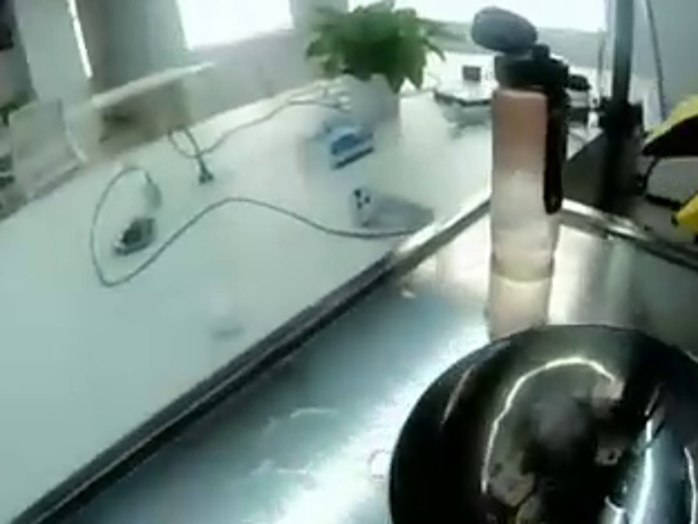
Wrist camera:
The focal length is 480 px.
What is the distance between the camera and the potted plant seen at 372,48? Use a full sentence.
The camera sees the potted plant seen at 372,48 at a depth of 1.073 m.
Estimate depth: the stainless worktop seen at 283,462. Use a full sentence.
The stainless worktop seen at 283,462 appears at a camera distance of 0.307 m.
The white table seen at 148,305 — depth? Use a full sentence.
From the lens, the white table seen at 148,305 is about 0.588 m away.
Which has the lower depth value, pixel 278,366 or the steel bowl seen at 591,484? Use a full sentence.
In the comparison between pixel 278,366 and the steel bowl seen at 591,484, the closer to the camera is the steel bowl seen at 591,484.
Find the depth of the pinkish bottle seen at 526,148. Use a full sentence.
Measured from the camera, the pinkish bottle seen at 526,148 is 0.414 m away.
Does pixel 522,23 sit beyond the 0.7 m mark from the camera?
No.
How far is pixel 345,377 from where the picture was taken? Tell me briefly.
Looking through the camera, pixel 345,377 is about 0.370 m away.
